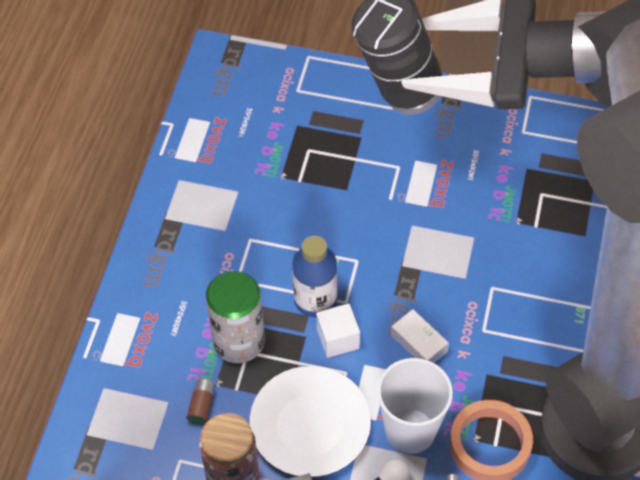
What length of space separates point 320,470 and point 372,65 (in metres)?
0.48

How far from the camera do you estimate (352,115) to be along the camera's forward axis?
192.0cm

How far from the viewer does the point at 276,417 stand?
166.3 centimetres

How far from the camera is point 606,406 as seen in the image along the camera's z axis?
148.7 centimetres

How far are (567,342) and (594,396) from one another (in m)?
0.24

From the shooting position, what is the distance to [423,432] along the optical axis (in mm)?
1571

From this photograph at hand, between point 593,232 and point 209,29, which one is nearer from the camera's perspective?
point 593,232

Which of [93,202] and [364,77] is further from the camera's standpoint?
[93,202]

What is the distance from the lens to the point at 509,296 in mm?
1758

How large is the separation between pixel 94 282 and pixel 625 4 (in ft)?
4.52

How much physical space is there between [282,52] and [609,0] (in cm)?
123.0

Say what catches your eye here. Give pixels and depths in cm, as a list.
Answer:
- jar (229,449): 151.9 cm
- plate (310,421): 166.0 cm

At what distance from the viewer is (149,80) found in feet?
9.39

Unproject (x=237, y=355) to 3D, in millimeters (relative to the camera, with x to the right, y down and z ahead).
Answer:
(-102, 143, 1687)

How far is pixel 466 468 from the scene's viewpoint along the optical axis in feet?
5.29

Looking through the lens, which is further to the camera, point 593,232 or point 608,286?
point 593,232

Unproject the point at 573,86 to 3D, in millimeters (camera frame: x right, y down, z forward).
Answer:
(530, -321, 2844)

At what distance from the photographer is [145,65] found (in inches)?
113.50
